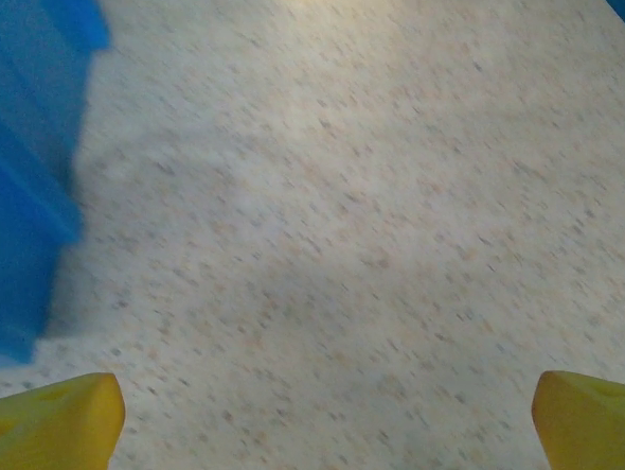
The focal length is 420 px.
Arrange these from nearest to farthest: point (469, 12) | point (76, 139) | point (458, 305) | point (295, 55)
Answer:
1. point (458, 305)
2. point (76, 139)
3. point (295, 55)
4. point (469, 12)

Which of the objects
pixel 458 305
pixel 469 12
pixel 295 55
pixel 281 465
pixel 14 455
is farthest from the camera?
pixel 469 12

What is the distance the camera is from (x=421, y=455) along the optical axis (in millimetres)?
144

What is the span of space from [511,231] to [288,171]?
0.359ft

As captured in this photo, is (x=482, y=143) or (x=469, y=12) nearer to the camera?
(x=482, y=143)

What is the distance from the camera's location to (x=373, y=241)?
18.7cm

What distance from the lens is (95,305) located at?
17.3cm

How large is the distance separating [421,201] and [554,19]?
7.07 inches

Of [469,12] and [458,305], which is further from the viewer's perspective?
[469,12]

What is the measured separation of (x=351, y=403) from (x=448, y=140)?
0.141m

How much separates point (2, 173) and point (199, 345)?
3.54 inches

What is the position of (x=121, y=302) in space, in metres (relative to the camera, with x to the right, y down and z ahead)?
(-0.080, 0.028, 0.173)

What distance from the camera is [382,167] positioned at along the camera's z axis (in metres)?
0.208

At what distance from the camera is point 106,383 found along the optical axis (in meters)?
0.089

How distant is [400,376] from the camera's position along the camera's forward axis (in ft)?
0.517

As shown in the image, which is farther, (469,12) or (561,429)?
(469,12)

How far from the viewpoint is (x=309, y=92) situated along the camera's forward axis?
0.235 metres

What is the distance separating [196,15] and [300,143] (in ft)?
0.427

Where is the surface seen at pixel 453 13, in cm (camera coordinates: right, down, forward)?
(9.4, -14.7, 27.3)

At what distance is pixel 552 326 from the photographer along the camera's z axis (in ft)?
0.547

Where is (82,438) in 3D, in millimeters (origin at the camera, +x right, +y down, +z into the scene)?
(-45, 39, 80)

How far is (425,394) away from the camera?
154 millimetres
